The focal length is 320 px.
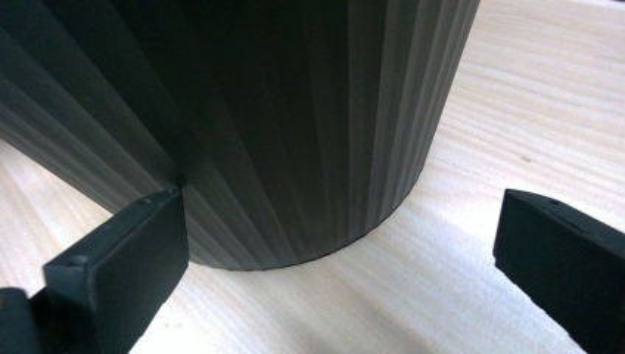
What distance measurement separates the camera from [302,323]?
0.138 metres

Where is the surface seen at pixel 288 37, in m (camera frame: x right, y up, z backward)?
(-0.004, 0.025, -0.057)

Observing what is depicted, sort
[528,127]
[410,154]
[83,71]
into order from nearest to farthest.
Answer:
[83,71], [410,154], [528,127]

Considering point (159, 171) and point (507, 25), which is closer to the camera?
point (159, 171)

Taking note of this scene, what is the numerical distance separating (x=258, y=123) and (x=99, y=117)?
0.033 metres

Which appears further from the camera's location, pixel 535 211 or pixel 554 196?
pixel 554 196

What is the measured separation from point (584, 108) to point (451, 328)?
15.7 cm

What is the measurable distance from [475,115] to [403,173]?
98mm

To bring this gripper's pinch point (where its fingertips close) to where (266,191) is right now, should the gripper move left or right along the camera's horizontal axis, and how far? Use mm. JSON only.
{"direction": "left", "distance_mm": 23}

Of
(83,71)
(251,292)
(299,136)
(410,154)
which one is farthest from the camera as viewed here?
(251,292)

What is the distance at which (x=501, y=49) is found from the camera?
9.04 inches

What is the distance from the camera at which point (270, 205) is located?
0.108 m

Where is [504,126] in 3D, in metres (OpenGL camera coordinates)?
(0.114, 0.030, -0.188)

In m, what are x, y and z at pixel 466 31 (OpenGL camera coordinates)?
(0.047, 0.044, -0.097)

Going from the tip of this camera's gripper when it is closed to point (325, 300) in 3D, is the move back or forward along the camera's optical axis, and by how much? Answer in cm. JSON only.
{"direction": "forward", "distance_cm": 3.1}

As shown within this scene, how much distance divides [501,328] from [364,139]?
0.332ft

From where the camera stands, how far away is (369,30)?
6.3cm

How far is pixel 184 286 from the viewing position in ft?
0.505

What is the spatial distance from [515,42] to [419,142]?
0.582ft

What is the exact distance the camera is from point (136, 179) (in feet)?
0.277

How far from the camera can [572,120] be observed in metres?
0.183

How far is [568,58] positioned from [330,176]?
0.222 meters

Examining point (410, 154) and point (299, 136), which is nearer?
point (299, 136)

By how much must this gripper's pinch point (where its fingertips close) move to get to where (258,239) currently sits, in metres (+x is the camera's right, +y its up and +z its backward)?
(-0.029, -0.018, -0.012)

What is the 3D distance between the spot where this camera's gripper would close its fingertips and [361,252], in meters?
0.053

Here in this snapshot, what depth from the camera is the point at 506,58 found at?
8.79 inches

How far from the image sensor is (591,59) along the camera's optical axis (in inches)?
8.30
